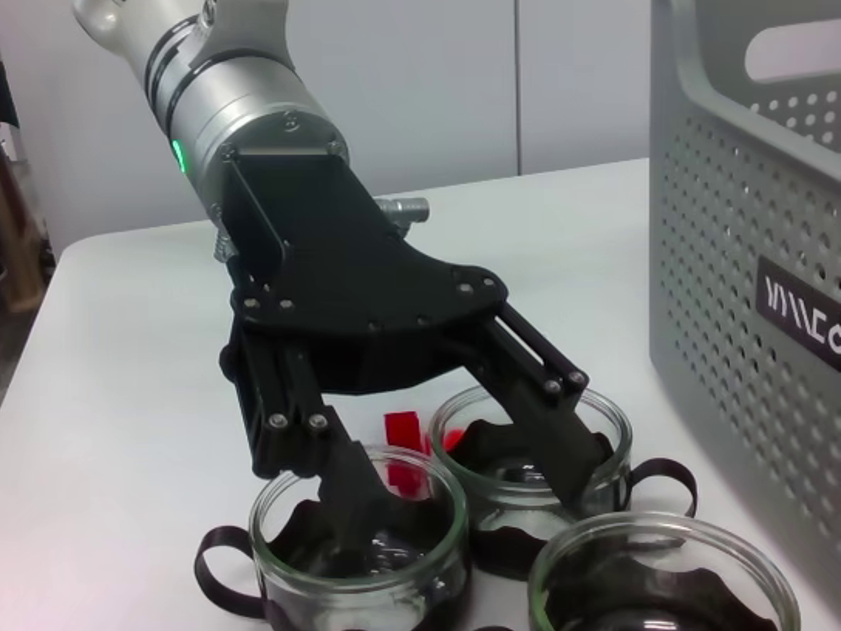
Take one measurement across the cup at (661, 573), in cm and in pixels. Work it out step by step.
Actual size ≈ 7.4 cm
Endpoints: (532, 573), (779, 573)
Apparent size = 779 − 532 = 247 px
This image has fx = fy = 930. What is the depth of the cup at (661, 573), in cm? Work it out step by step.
Distance = focal length × actual size / apparent size = 930 × 7.4 / 247 = 27.9 cm
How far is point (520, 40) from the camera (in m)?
0.733
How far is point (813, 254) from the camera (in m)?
0.288
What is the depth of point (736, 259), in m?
0.338
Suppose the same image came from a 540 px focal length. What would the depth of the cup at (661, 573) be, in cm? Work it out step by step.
Distance = focal length × actual size / apparent size = 540 × 7.4 / 247 = 16.2 cm
